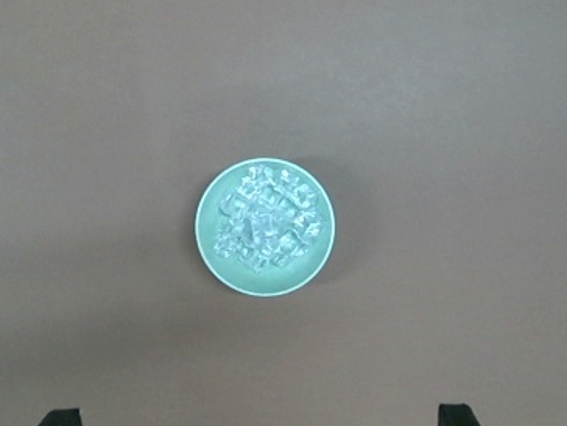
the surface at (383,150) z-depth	63cm
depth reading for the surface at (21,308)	65cm
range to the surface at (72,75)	62cm
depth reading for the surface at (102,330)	65cm
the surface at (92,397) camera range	66cm
